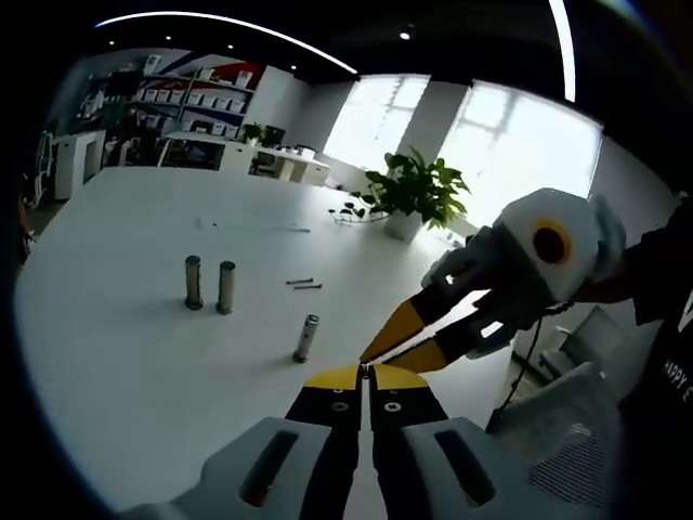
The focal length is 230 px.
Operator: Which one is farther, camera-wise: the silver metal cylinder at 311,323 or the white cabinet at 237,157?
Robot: white cabinet
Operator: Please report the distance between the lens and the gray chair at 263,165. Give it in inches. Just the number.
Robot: 143.0
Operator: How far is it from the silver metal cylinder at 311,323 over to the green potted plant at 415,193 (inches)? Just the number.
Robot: 27.6
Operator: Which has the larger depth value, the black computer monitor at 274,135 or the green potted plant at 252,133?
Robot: black computer monitor
